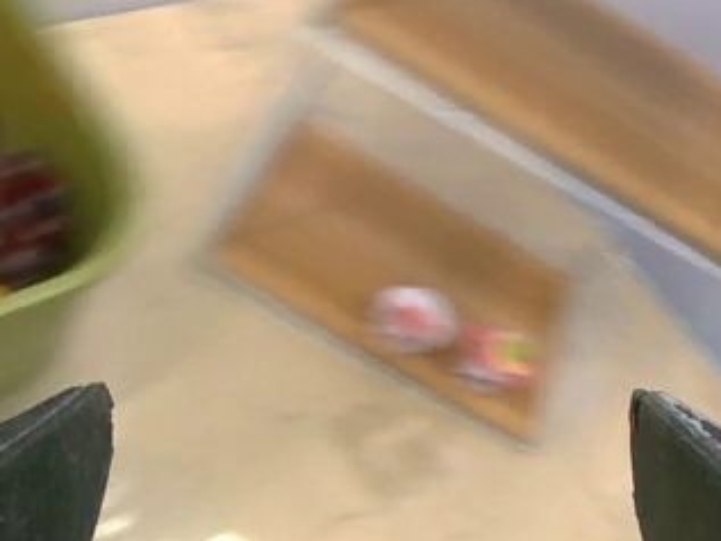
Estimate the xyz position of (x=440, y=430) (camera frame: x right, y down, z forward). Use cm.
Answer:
(6.1, 12.2, 67.8)

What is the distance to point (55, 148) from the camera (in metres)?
0.551

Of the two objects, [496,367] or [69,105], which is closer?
[69,105]

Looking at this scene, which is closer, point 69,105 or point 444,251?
point 69,105

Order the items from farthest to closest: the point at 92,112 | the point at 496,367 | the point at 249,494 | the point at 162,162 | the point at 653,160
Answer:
the point at 162,162
the point at 496,367
the point at 249,494
the point at 653,160
the point at 92,112

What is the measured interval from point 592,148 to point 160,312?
321mm

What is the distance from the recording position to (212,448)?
59.8cm

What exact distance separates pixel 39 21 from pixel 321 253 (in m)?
0.277

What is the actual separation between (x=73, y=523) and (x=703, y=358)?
0.808 metres

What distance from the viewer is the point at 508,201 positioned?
838 mm

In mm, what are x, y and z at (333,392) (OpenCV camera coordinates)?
(-19, 90, 659)

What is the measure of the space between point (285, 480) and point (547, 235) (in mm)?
368

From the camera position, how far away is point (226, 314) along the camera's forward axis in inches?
25.98

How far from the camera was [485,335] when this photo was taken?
0.667 m

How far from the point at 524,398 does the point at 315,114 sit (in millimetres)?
310

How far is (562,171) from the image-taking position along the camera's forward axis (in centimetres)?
50.9

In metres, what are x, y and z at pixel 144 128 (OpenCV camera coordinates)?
(-0.174, -0.115, 0.727)

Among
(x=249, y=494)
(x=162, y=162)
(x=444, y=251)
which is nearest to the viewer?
(x=249, y=494)

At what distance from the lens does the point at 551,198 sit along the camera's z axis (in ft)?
2.844

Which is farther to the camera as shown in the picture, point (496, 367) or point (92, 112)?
point (496, 367)

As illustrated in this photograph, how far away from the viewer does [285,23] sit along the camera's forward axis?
873 mm

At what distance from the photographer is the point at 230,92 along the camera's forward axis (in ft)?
2.592

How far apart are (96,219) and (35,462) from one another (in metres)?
0.413
